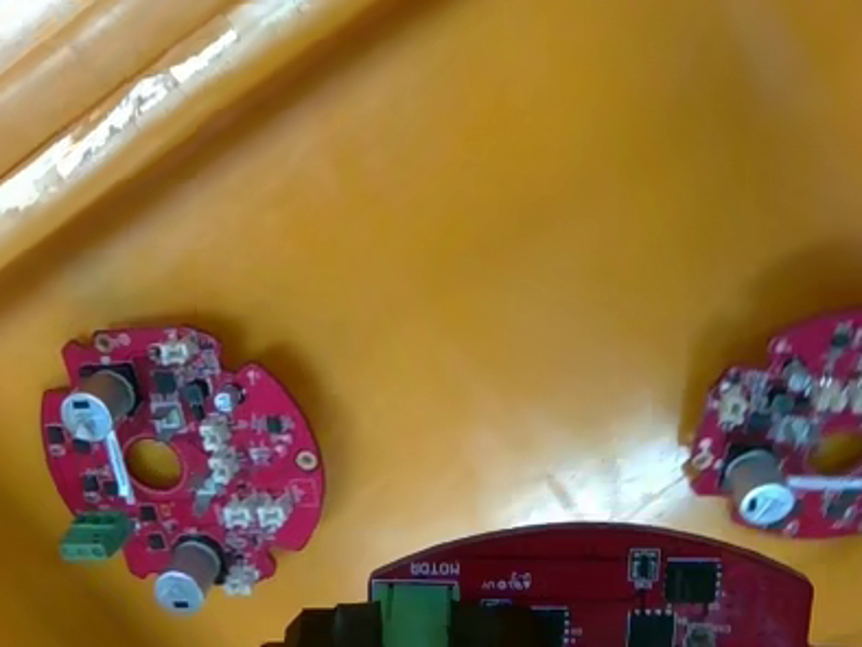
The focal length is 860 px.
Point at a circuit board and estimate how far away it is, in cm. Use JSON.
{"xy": [246, 464], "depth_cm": 25.7}
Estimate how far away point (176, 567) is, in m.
0.259
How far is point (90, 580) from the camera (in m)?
0.288
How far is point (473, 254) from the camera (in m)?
0.251
